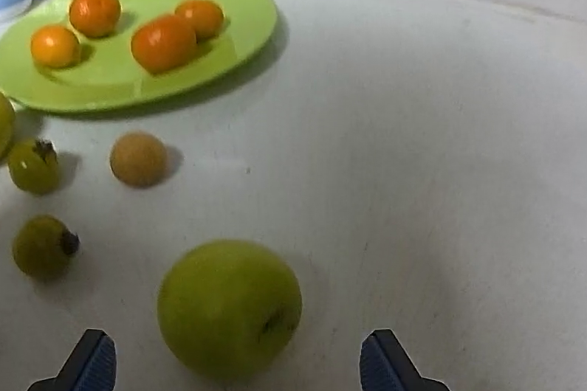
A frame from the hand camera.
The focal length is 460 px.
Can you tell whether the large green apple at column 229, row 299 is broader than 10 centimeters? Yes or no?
no

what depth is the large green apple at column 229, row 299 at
approx. 13.8 centimeters

